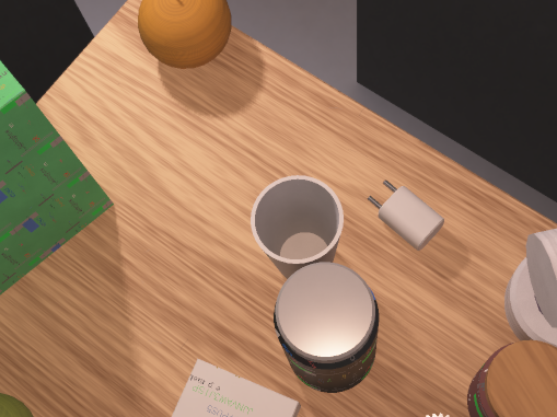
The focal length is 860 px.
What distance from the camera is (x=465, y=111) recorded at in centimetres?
146.7

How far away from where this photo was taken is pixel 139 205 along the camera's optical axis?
74.2 cm

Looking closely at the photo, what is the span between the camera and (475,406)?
0.619 m

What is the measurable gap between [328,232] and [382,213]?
49 millimetres

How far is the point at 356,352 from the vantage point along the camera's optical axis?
0.557 meters

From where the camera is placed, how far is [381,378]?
0.675 meters

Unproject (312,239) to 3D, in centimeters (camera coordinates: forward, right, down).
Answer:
(71.4, 2.8, 2.5)

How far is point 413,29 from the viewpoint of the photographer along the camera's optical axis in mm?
1348

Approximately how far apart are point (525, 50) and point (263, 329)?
0.696m

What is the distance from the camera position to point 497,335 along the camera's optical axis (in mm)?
679

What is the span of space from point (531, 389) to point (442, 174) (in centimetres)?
21.7

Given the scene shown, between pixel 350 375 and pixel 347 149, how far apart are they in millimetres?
214

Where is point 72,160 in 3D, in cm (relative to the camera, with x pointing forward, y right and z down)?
(64.4, -15.4, -3.6)

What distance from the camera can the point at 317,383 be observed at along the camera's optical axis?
631 millimetres

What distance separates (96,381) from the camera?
69.4 centimetres

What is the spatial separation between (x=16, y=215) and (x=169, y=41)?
19.4cm

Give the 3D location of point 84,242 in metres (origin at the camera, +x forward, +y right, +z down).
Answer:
(0.734, -0.165, 0.029)
